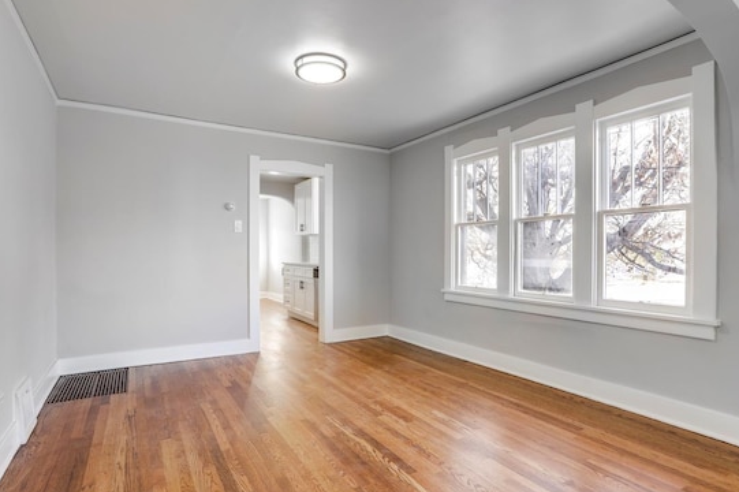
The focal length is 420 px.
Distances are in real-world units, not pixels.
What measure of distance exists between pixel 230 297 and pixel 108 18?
2.89 m

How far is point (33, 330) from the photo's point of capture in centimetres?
301

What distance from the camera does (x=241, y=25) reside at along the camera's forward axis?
8.72 ft

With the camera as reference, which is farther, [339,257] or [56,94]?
[339,257]

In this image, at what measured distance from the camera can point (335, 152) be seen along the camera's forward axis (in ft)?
17.8

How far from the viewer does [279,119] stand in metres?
4.49

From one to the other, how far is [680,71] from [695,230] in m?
1.05

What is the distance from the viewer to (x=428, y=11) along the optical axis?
2.51 meters

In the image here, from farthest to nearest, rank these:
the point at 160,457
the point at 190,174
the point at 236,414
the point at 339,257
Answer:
the point at 339,257, the point at 190,174, the point at 236,414, the point at 160,457

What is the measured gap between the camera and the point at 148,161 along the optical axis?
4.36 metres

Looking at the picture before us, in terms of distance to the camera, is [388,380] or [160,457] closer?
[160,457]

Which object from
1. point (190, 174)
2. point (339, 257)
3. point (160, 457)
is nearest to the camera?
point (160, 457)

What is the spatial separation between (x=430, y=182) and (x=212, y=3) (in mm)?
3158

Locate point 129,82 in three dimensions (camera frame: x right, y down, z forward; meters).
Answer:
(-2.00, -1.36, 3.58)

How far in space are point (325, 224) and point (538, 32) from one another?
3.29m

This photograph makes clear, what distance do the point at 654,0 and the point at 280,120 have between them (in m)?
3.35

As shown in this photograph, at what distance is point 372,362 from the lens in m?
4.32

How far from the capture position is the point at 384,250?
5.80 metres

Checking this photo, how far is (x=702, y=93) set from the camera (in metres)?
2.63

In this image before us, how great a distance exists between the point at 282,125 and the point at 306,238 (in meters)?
3.80

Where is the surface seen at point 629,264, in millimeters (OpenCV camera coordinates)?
(1923, 139, 3049)

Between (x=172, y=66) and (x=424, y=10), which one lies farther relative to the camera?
(x=172, y=66)

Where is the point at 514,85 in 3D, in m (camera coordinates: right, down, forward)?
(1.24, -1.36, 3.59)
